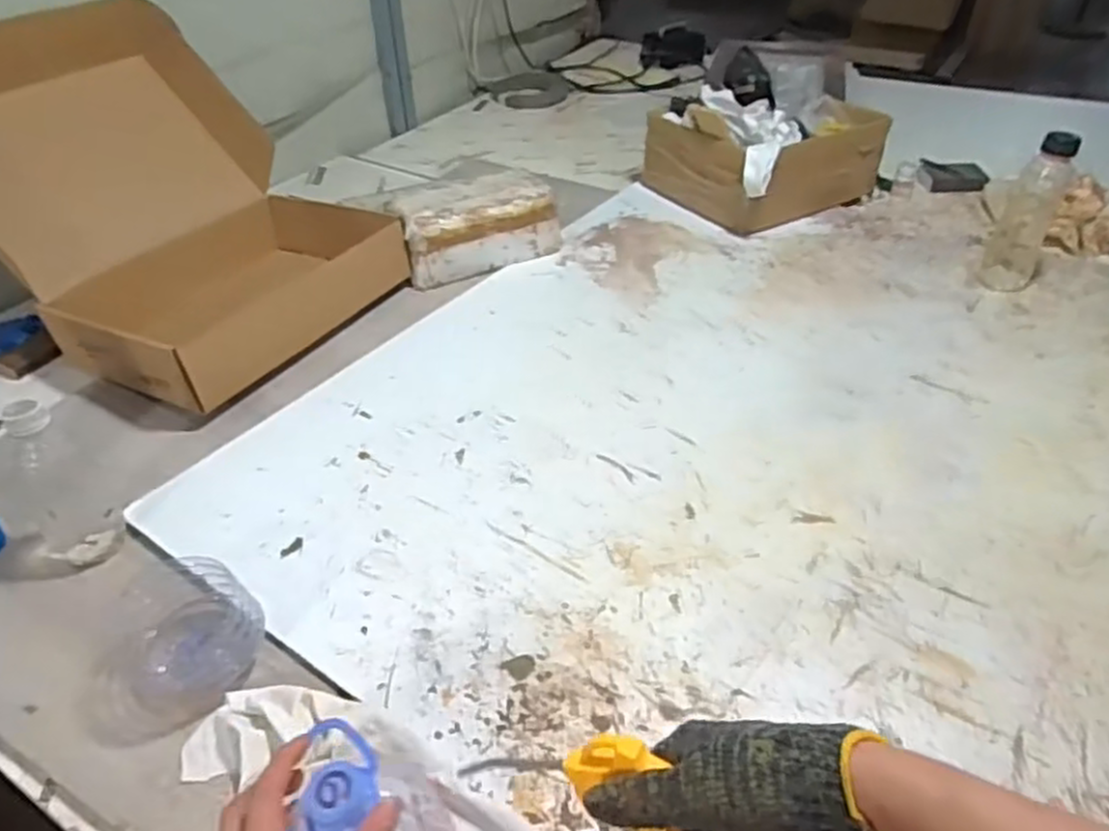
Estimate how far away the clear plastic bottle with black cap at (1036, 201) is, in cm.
96.2
